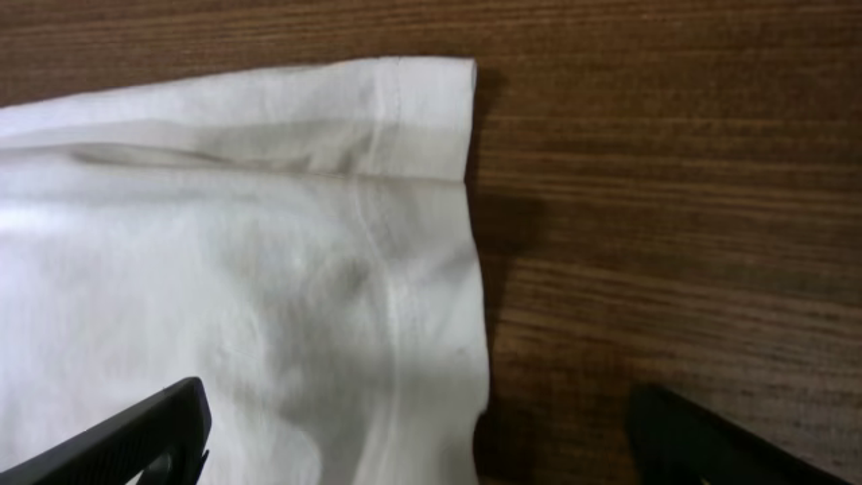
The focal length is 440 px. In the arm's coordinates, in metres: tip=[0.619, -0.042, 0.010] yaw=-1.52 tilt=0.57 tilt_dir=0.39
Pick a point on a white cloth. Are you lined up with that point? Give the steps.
White cloth: at (237, 249)
Going straight down, the gripper lands at: (439, 386)
Offset right in the picture: about -0.058 m
Offset up in the picture: about 0.035 m
Picture right, in the arm's axes = (cos(yaw), sin(yaw)) = (cos(-1.52), sin(-1.52)) = (0.051, -0.999)
Picture up, in the arm's axes = (-sin(yaw), cos(yaw)) = (0.999, 0.051)
Move = offset right * picture right + offset up * picture up = -0.058 * (0.051, -0.999) + 0.035 * (0.999, 0.051) = (0.032, 0.060) m
Goal = tip + move = (0.619, -0.042) + (0.032, 0.060) = (0.651, 0.018) m
Distance to move = sqrt(0.032^2 + 0.060^2) = 0.068 m
Lined up (within 0.02 m)? 0.068 >= 0.02, so no
